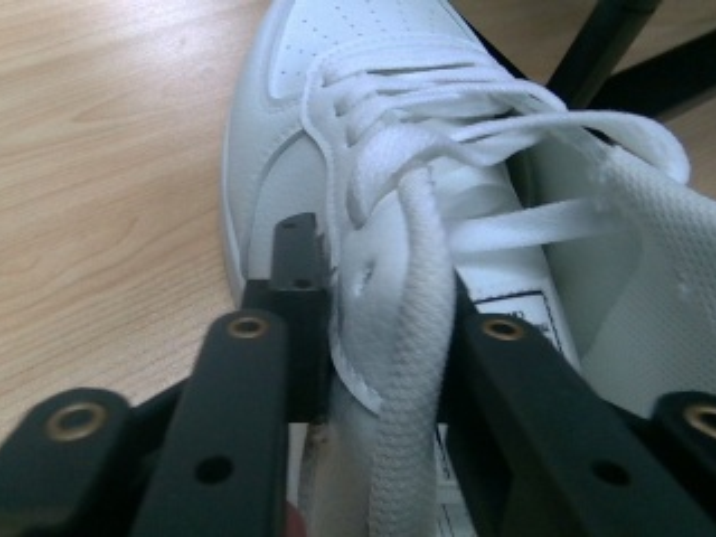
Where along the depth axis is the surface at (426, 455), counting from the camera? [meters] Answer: 0.076
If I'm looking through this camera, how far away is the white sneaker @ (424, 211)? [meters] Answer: 0.084
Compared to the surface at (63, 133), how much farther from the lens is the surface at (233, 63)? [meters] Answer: 0.031
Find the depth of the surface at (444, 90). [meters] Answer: 0.104
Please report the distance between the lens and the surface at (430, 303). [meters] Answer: 0.077
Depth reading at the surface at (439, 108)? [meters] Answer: 0.104
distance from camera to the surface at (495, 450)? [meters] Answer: 0.068
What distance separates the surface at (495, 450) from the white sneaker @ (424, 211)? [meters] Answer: 0.039
